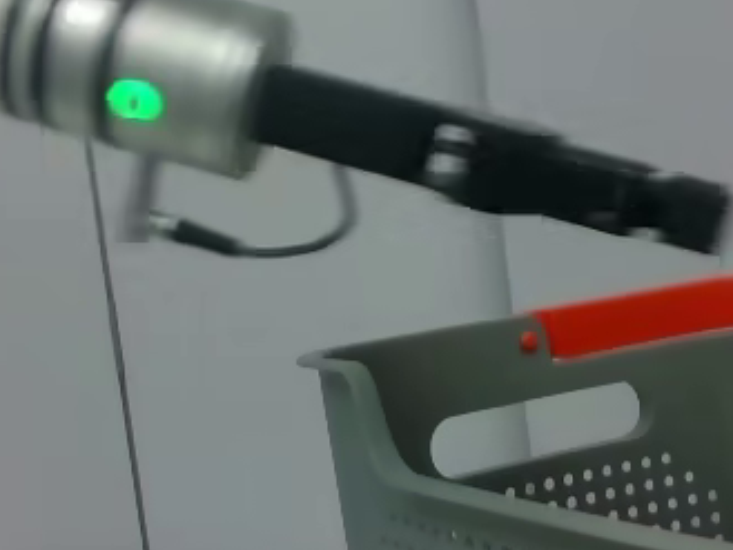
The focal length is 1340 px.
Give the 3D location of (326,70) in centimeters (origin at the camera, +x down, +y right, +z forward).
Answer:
(-13.7, -2.7, 90.0)

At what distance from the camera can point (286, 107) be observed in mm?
492

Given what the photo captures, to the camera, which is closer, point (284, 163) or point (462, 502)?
point (462, 502)

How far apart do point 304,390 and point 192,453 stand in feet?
0.282

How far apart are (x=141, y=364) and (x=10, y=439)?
94mm

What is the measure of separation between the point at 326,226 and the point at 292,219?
0.024 metres

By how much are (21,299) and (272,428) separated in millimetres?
187

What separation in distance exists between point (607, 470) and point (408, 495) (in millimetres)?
180

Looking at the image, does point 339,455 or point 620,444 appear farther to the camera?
point 620,444

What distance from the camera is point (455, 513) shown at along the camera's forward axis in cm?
41.9

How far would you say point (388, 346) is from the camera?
1.786ft

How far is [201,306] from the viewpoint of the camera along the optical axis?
873 millimetres

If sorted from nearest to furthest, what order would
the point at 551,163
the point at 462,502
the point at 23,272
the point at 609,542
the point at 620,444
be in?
1. the point at 609,542
2. the point at 462,502
3. the point at 551,163
4. the point at 620,444
5. the point at 23,272

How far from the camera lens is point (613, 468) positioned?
598 mm

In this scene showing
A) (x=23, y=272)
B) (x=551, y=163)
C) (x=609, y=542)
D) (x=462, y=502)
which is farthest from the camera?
(x=23, y=272)

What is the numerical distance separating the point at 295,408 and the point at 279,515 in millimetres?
72

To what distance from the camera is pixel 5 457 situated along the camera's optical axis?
825mm

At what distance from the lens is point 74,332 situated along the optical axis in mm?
841

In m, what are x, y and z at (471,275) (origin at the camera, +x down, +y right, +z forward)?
(0.000, 0.073, 0.945)

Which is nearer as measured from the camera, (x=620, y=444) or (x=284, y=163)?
(x=620, y=444)

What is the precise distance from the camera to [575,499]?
1.939 feet

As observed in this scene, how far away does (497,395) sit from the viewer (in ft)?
1.894

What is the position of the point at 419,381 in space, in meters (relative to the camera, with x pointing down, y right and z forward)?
(0.044, 0.022, 0.553)
